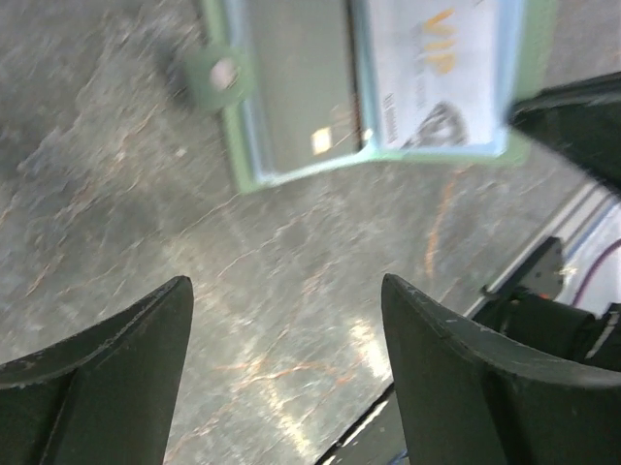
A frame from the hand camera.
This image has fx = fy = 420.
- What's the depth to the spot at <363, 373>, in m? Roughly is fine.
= 0.29
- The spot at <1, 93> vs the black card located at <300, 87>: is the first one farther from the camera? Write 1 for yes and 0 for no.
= 0
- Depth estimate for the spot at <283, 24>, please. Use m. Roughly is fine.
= 0.18
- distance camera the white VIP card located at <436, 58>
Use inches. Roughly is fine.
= 8
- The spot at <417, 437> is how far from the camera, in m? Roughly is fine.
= 0.11
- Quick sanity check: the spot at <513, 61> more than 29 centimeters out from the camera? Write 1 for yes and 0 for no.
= 0
